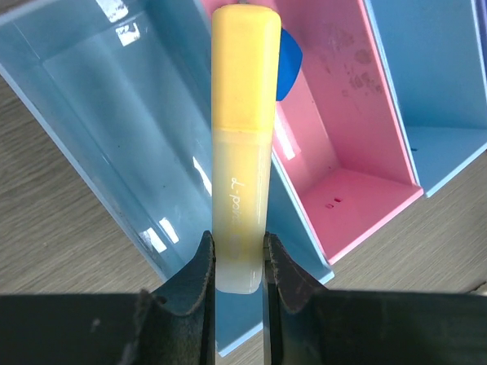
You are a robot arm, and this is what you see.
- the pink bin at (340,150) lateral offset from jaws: right 7.0cm
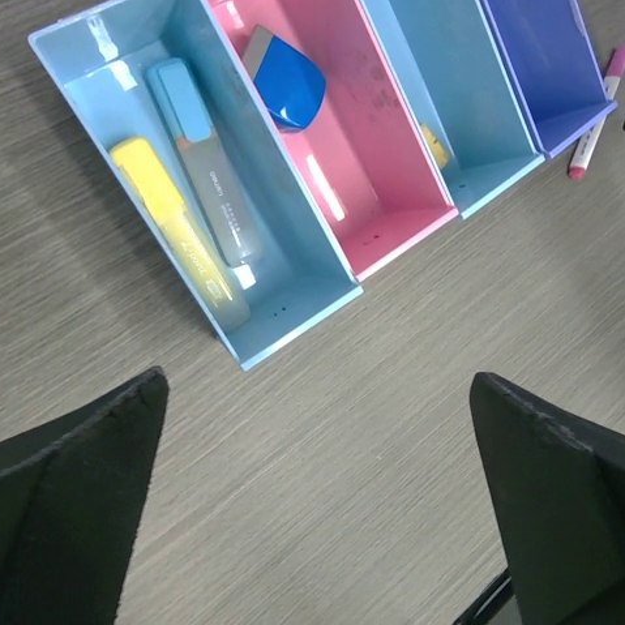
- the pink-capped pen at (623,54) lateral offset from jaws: right 25.1cm
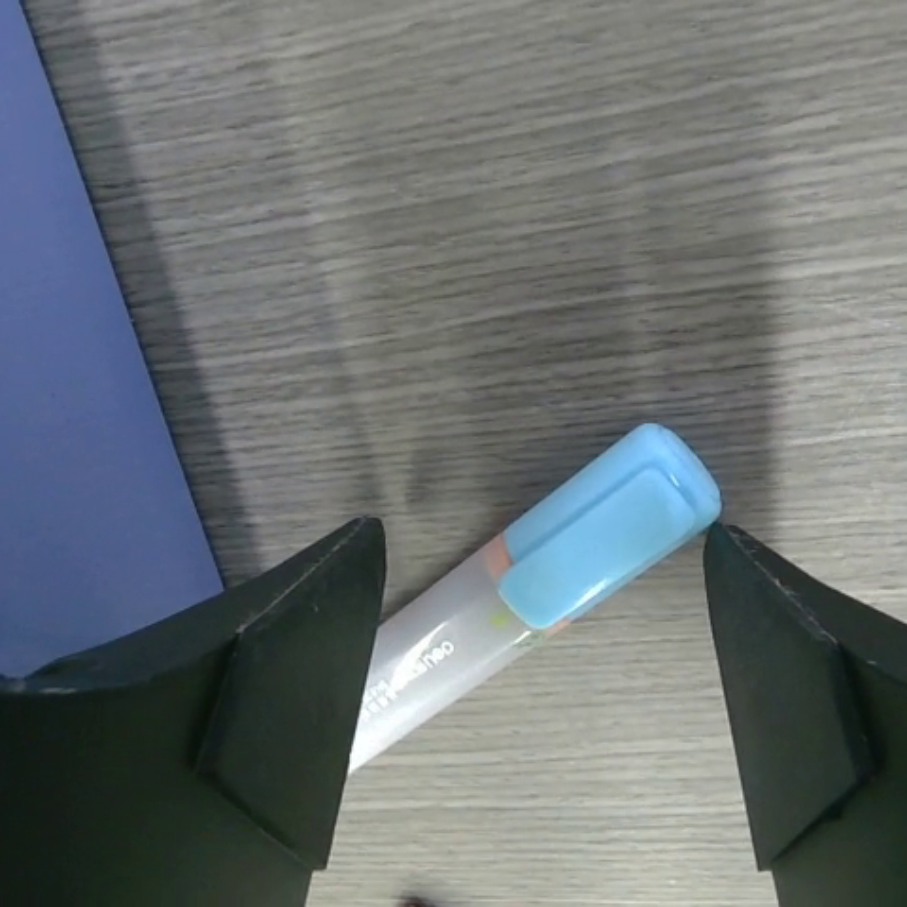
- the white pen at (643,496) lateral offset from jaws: right 1.9cm
